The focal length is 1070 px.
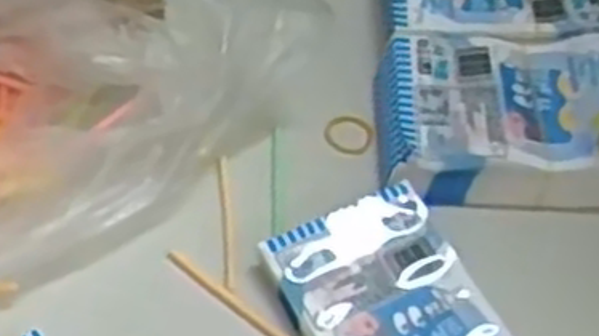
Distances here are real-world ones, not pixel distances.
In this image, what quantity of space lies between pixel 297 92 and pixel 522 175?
0.106 m

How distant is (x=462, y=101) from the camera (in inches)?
18.13

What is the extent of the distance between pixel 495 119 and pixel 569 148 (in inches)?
1.27

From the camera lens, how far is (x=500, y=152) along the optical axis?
44.6 centimetres

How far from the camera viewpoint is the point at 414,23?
485mm

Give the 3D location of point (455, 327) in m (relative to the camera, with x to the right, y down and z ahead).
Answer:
(0.060, 0.061, 0.416)

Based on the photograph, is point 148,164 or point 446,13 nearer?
point 148,164

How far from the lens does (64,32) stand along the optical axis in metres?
0.429

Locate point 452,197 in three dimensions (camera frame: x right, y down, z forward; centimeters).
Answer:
(6.4, 1.2, 45.6)

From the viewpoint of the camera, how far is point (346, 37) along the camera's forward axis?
1.668ft

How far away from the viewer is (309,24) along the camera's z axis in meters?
0.445

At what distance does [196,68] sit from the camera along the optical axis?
0.438 metres

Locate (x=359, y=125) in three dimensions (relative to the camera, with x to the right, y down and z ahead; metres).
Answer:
(0.027, -0.019, 0.481)

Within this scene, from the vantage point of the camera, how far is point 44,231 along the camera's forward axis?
1.329ft

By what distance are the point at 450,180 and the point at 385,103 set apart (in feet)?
0.148

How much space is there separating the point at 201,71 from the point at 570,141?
15.7 centimetres

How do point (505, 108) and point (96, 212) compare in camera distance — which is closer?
point (96, 212)

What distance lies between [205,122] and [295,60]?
4.9cm

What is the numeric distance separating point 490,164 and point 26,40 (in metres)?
0.197

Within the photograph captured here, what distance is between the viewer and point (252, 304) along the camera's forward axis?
424 mm
